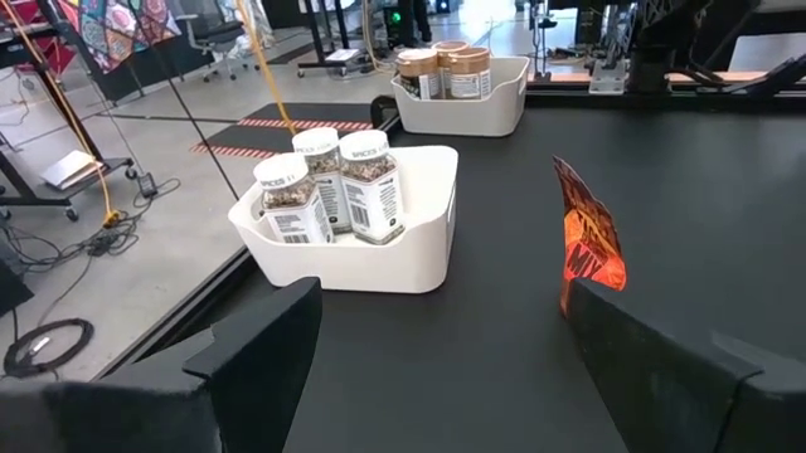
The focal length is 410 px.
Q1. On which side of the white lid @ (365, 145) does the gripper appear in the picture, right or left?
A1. right

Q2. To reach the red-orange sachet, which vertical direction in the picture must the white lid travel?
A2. down

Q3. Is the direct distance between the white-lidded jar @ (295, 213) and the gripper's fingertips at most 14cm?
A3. no

